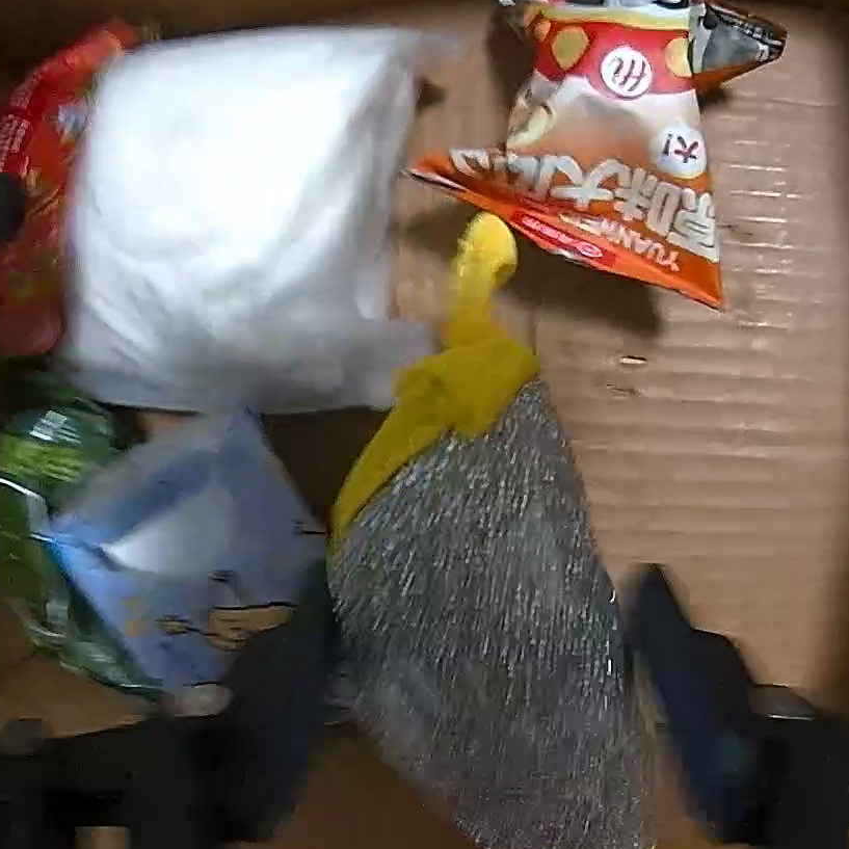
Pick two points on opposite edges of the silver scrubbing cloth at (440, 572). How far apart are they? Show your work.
Real size ≈ 4.6 cm
Edge pixels: (333, 596), (594, 538)
Size in the image = √((594 - 333)² + (596 - 538)²) = 267 px
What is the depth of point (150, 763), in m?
0.06
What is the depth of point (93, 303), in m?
0.14
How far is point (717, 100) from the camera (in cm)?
15.9
